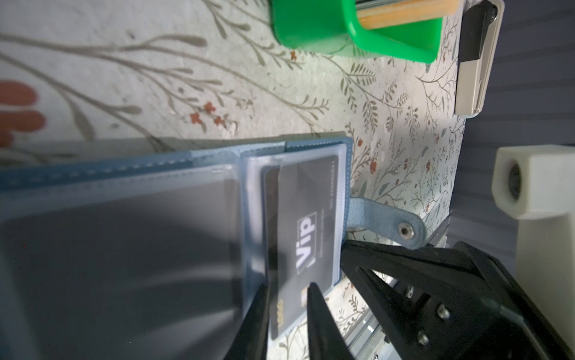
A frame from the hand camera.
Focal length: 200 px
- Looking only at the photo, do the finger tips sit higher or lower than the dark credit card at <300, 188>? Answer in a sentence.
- In the photo, the finger tips appear lower than the dark credit card at <300, 188>.
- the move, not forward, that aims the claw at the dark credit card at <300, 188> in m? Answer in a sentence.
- Centering the claw on the dark credit card at <300, 188> means moving it 0.007 meters right and 0.040 meters up.
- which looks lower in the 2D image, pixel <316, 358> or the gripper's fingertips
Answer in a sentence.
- Pixel <316, 358> is lower in the 2D image.
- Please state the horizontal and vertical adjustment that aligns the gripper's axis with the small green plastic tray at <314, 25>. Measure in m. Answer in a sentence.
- To face the small green plastic tray at <314, 25> head-on, the hand should translate 0.010 meters right and 0.101 meters up.
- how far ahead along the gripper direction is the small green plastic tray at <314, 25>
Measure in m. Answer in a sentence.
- In the pointing direction, the distance still to close between the jaws and the small green plastic tray at <314, 25> is 0.020 meters.
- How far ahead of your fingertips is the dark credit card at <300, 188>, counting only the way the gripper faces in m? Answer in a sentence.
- The forward offset of the dark credit card at <300, 188> from the gripper's fingertips along the approach axis is 0.026 meters.
